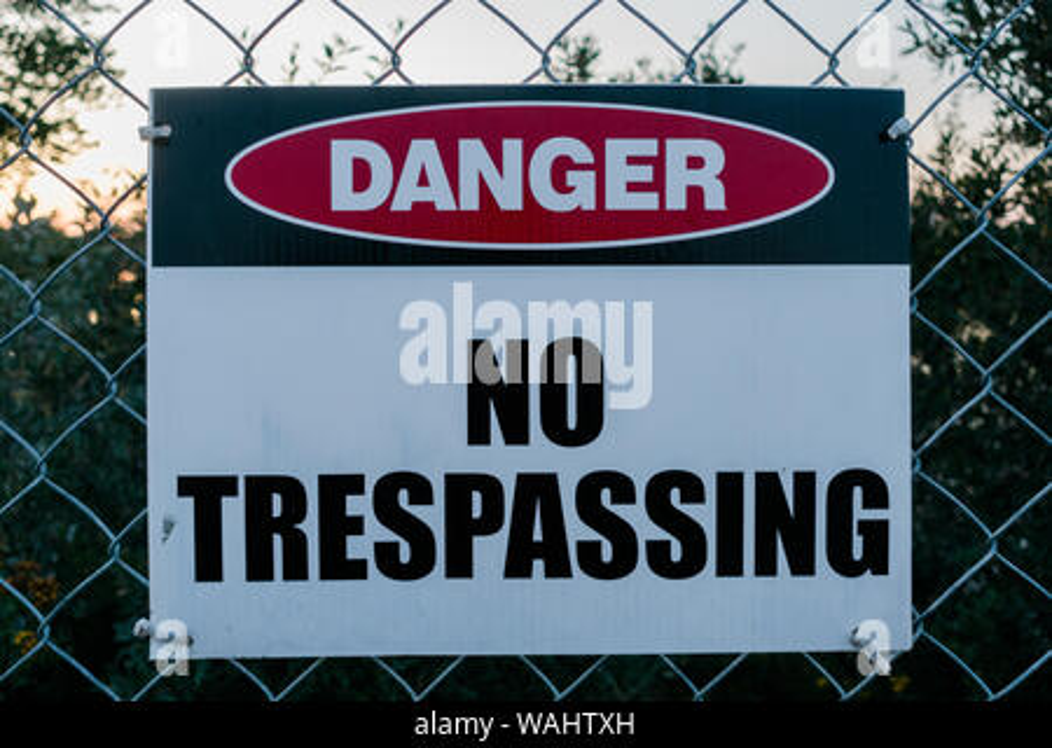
Q1. Estimate the camera's range to the warning sign near (527, 368). (Unit: inches) No need to be exact. Number only.
A1. 30

Q2. What is the depth value of point (260, 489) in inches? No need to be exact. Number only.
A2. 30

Q3. Checking: how far is the warning sign near (527, 368) from point (237, 384) in inches? No need to be exact. Number only.
A3. 5

Q4. what depth is point (898, 578) at
(Unit: inches) No need to be exact. Number only.
A4. 30

Q5. Estimate depth: point (237, 384). (Unit: inches) No need to be exact. Number only.
A5. 30

Q6. Please tell me the depth of point (492, 239) as seen from the camera. (Unit: inches) No need to be exact. Number only.
A6. 29

Q7. Give an estimate of the distance between point (492, 239) and point (898, 578). (Unit: inches) No need to be exact. Number only.
A7. 10

